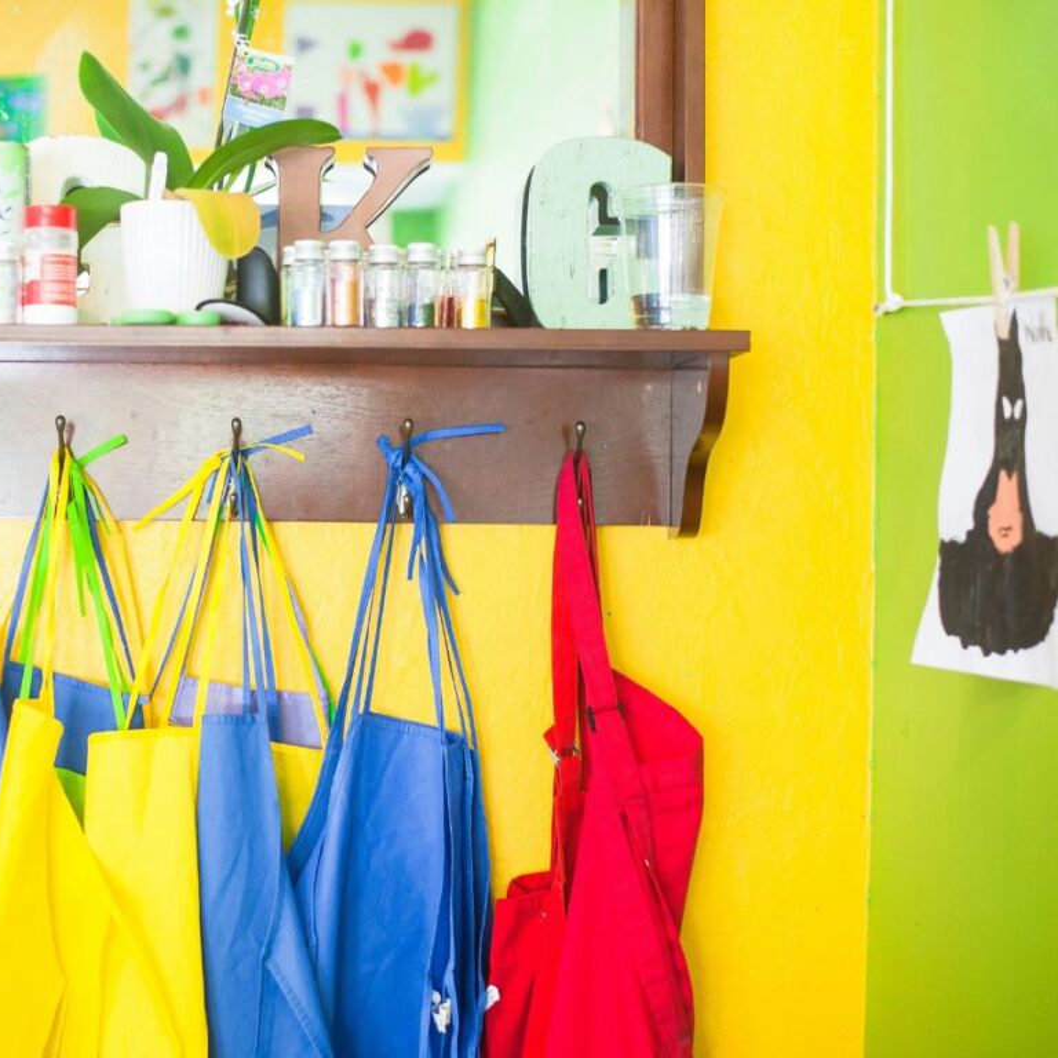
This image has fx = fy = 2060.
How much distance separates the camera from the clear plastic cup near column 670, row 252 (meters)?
1.55
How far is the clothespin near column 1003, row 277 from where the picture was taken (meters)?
1.46
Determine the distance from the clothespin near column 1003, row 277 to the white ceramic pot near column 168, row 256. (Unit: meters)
0.61
